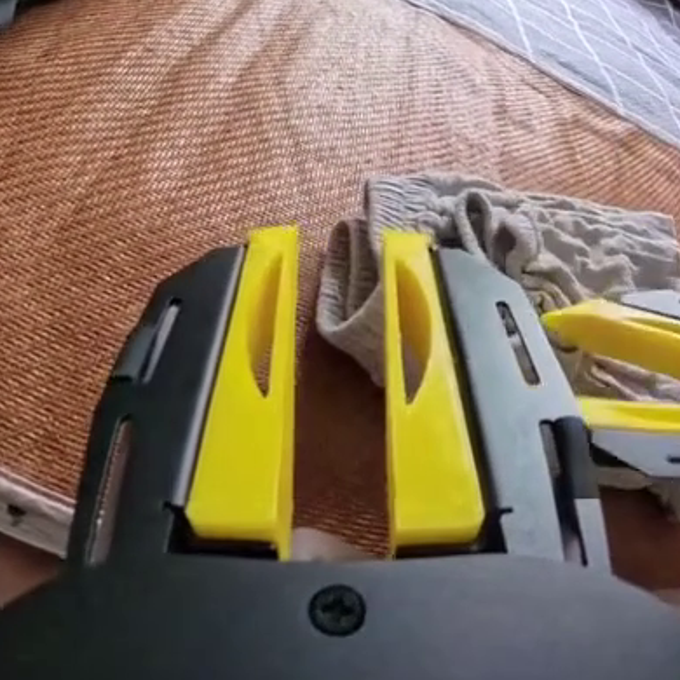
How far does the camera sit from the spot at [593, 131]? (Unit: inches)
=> 56.2 in.
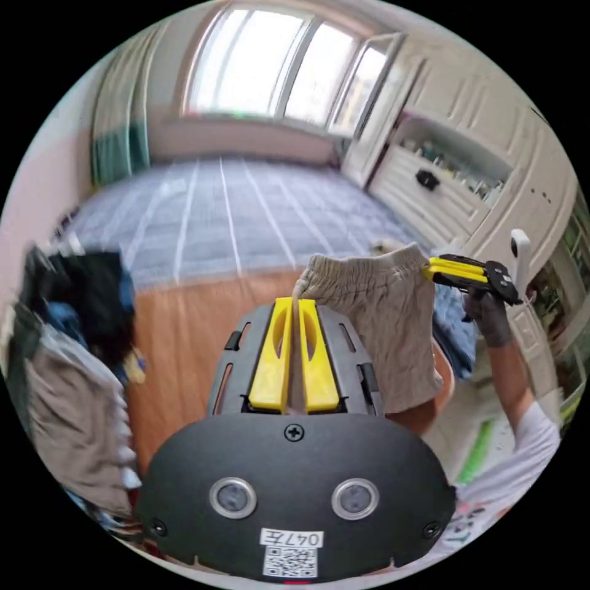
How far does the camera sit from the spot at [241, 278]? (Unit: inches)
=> 45.5 in.
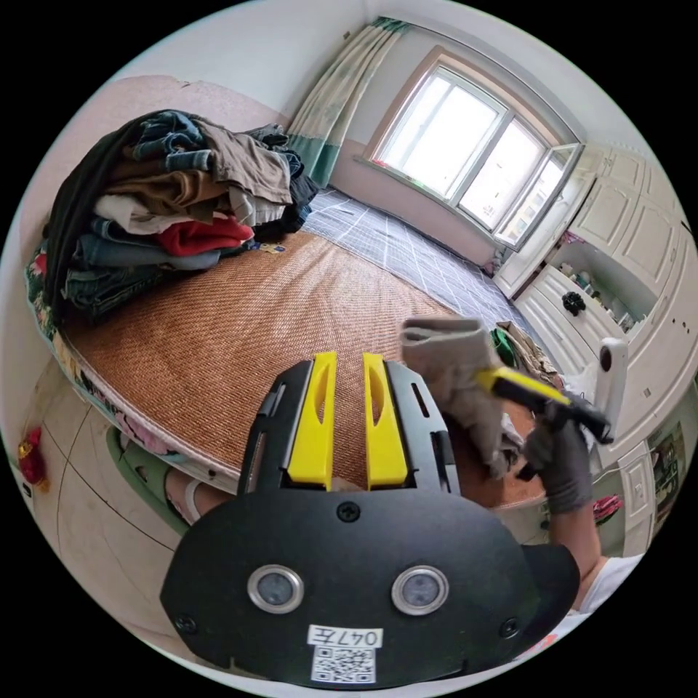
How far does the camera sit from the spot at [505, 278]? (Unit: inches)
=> 152.5 in.
